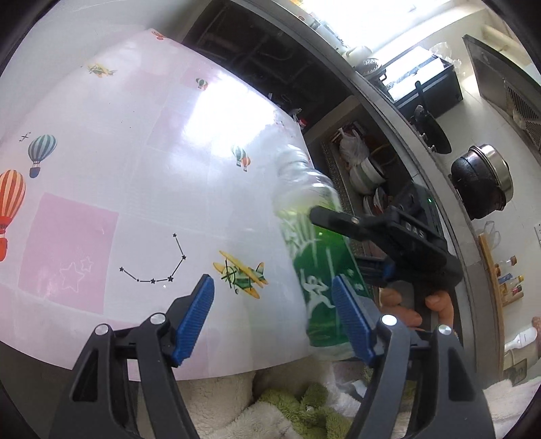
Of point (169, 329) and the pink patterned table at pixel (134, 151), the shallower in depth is point (169, 329).
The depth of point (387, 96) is 97.6 centimetres.
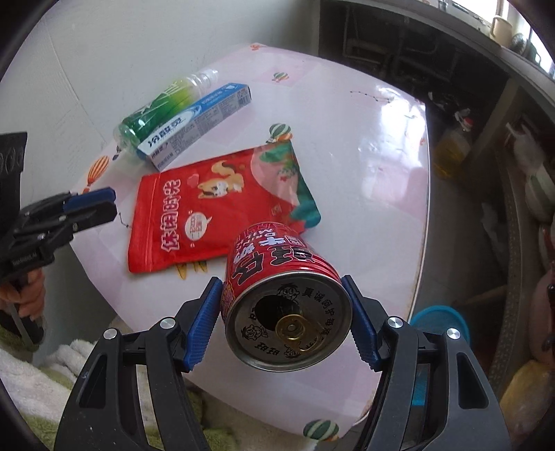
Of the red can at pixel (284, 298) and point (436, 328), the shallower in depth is the red can at pixel (284, 298).
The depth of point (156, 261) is 18.9 centimetres.
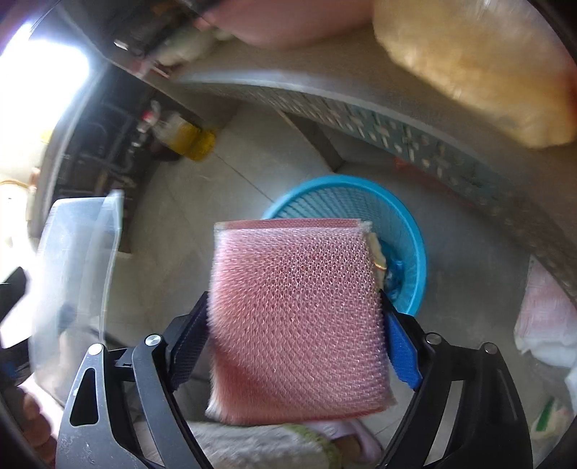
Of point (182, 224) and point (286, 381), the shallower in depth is point (286, 381).
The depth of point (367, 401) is 6.6 centimetres.
